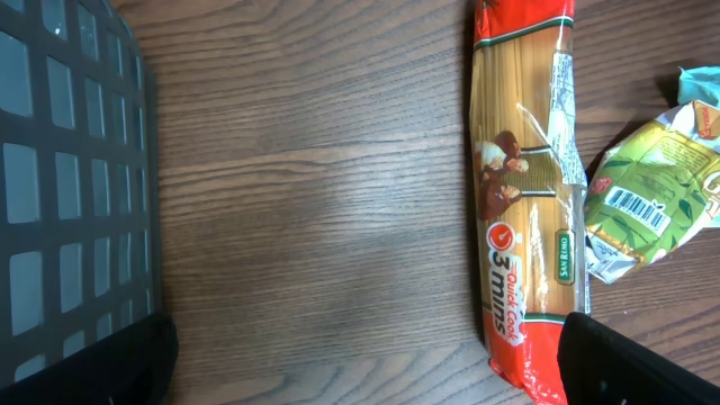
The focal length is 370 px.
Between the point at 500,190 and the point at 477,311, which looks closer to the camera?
the point at 500,190

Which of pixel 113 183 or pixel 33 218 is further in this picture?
pixel 113 183

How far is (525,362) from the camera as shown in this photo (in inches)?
8.52

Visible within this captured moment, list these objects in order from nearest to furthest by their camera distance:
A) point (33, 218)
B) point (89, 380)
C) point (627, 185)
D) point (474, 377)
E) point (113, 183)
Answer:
point (89, 380)
point (33, 218)
point (113, 183)
point (627, 185)
point (474, 377)

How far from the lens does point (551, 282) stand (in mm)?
216

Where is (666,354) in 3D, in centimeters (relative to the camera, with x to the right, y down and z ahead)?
(23.9, 11.9, 28.3)

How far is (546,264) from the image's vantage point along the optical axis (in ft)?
0.711

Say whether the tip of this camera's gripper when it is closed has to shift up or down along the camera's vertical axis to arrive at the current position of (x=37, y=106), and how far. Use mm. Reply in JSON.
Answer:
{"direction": "up", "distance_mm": 67}

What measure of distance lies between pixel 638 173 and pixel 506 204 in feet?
0.333

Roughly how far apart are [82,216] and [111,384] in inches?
4.71

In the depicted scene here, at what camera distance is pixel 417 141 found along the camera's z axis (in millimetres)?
269

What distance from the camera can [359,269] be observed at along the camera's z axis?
268 millimetres

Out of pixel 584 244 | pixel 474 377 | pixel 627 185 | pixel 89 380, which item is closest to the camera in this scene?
pixel 89 380

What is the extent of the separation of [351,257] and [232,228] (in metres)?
0.088

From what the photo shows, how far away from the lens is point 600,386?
6.8 centimetres

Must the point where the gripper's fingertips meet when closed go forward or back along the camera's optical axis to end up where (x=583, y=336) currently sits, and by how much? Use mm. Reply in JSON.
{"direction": "back", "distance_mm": 19}

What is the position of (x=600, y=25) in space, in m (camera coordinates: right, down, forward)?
(0.182, -0.136, 0.275)

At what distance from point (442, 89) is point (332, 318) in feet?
0.615

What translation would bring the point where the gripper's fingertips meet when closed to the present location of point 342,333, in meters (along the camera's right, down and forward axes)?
(-0.013, 0.062, 0.173)

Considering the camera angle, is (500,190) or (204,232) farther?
(204,232)

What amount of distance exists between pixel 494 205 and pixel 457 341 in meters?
0.110

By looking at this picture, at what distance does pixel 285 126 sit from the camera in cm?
26.4

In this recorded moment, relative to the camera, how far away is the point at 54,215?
134 mm

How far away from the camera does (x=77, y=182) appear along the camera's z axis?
0.488ft

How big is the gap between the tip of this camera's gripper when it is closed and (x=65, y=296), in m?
0.122

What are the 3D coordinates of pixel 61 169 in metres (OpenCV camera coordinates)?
(-0.115, -0.013, 0.139)

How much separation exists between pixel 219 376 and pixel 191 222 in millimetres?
114
